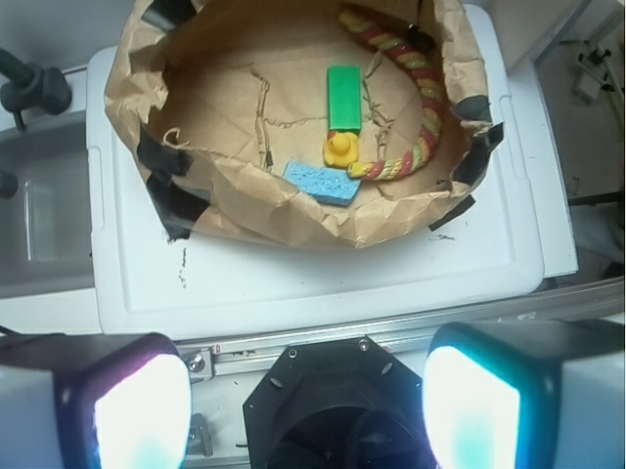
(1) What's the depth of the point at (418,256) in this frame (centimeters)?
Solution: 29.1
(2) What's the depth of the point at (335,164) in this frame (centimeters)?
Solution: 29.4
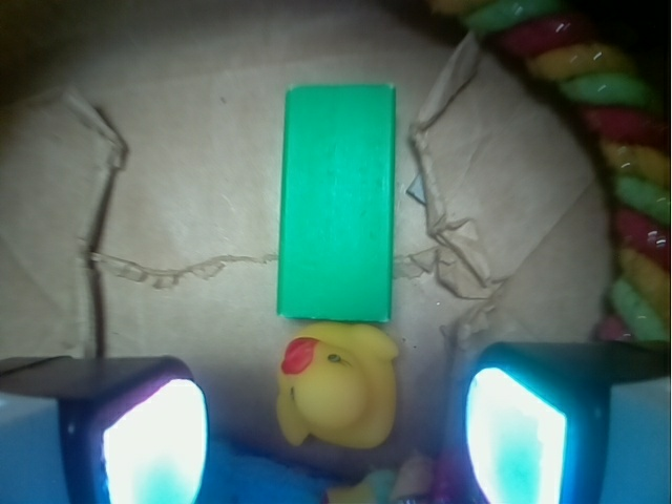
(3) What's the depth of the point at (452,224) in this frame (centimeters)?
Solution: 9.5
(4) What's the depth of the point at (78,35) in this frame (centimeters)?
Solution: 11.0
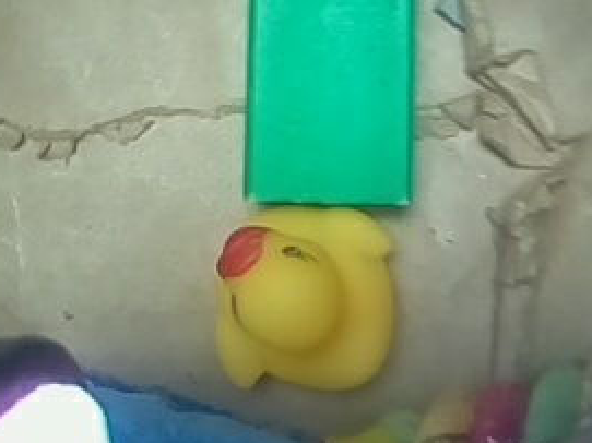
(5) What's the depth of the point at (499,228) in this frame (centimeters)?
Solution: 13.0
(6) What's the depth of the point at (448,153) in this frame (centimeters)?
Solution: 13.4
